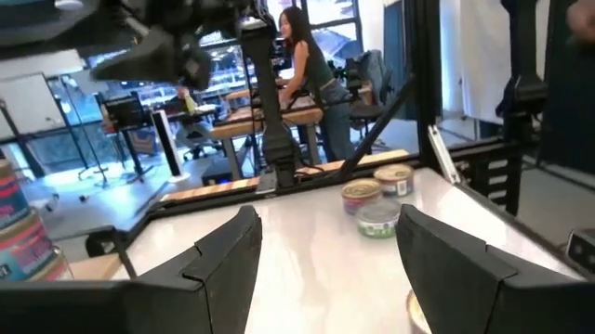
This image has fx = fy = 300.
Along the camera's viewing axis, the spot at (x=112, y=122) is 3.866 metres out.
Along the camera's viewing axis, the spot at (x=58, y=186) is 4.399 metres out.
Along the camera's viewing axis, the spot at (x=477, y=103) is 2.990 metres out.
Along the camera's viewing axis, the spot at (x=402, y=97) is 0.716 metres out.
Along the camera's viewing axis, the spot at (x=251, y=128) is 2.089 metres out.
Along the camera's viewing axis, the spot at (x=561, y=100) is 2.164 metres out.
